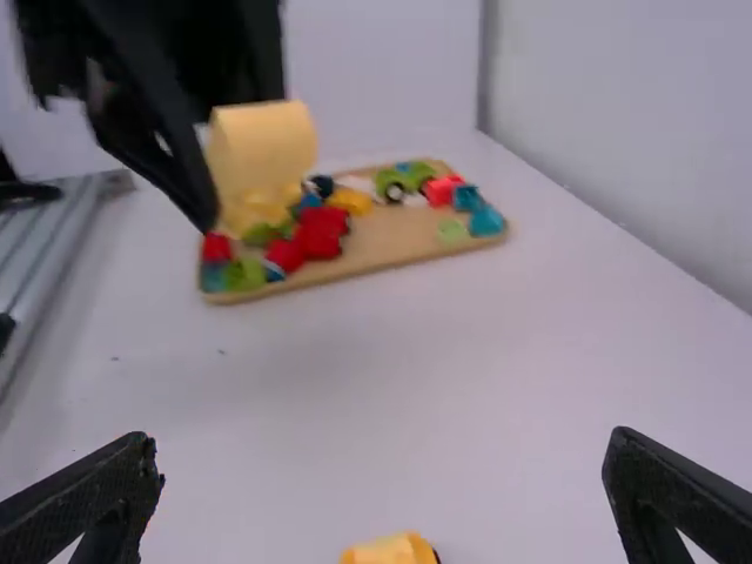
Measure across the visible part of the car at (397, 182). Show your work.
Real size: about 8.9 cm
Endpoints: (376, 191), (433, 169)
Apparent size = sqrt((433 - 376)^2 + (191 - 169)^2) = 61 px
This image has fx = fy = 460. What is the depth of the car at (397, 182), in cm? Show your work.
Depth = focal length * real size / apparent size = 460 * 8.9 / 61 = 67.1 cm
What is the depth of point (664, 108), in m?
0.50
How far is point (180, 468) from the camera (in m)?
0.34
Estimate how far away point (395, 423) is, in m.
0.36
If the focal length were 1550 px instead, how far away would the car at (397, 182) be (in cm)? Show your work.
Depth = focal length * real size / apparent size = 1550 * 8.9 / 61 = 226.1 cm
